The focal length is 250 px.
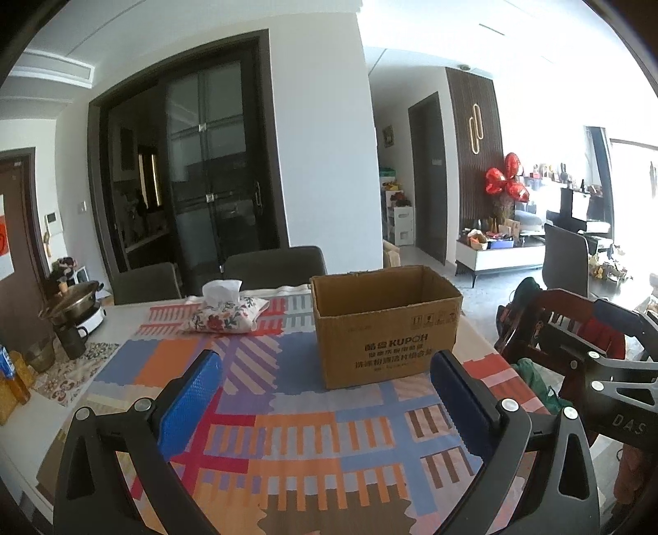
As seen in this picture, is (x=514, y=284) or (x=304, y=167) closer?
(x=304, y=167)

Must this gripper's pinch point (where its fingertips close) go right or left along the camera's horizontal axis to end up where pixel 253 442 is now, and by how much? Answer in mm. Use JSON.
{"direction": "left", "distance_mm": 107}

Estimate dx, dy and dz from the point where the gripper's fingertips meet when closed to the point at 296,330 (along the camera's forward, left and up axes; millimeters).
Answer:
(461, 70, -85)

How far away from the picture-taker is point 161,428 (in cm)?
5.8

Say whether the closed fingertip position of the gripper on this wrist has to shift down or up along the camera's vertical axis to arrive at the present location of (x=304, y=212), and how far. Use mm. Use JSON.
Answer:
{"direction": "up", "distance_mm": 443}

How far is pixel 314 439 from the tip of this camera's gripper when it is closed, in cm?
26.5

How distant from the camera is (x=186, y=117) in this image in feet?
4.145

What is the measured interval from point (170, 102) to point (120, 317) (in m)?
1.492

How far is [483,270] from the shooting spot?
85.27 inches

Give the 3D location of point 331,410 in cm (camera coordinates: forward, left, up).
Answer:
(36.2, -0.9, -20.6)

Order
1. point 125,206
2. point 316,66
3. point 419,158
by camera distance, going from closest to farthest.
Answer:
point 316,66, point 125,206, point 419,158

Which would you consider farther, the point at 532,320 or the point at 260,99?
the point at 260,99

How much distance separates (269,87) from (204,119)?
49.0cm

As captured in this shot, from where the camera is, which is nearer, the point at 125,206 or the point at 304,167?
the point at 304,167

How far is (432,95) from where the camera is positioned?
220.7cm

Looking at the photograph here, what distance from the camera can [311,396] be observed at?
0.395 metres

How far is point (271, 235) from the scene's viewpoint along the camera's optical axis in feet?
5.334

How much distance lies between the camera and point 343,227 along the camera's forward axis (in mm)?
1564

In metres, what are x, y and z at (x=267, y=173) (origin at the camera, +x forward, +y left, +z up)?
(1.467, 0.370, 0.670)

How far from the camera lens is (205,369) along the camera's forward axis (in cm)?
9.5

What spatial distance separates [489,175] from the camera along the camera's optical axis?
2072mm

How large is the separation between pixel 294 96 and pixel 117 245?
1788 millimetres

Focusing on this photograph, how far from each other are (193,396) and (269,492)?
269 mm

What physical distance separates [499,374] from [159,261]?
2.915 m

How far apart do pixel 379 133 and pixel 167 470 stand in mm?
5269

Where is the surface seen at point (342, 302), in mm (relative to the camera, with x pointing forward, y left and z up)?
(497, -32, -45)

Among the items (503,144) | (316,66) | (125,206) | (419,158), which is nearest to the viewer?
(316,66)
